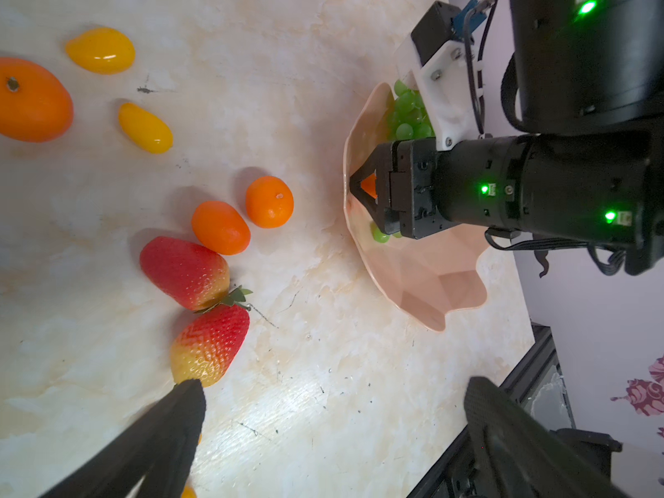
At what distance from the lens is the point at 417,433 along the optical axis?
0.332 m

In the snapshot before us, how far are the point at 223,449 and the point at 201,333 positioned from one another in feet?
0.298

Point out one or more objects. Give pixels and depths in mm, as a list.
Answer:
- larger tangerine [20, 98]: 147 mm
- peach-pink fruit bowl [426, 281]: 338 mm

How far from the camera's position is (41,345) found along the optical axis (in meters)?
0.161

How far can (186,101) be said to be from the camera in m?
0.224

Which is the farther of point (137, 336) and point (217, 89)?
point (217, 89)

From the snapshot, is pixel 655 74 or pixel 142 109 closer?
pixel 655 74

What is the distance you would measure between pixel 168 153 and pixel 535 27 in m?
0.233

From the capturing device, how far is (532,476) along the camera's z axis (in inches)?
2.57

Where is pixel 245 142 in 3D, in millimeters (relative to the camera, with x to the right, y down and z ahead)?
(-79, -91, 249)

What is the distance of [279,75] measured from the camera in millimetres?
281

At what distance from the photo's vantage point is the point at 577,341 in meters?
0.571

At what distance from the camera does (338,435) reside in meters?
0.269

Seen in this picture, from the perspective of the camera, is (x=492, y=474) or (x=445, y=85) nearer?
(x=492, y=474)

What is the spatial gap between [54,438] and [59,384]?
27 mm

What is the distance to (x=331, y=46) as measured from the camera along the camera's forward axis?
330 millimetres

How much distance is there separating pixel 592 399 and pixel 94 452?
0.794 m

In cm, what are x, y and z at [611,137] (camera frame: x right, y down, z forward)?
(12.7, -4.8, 12.5)
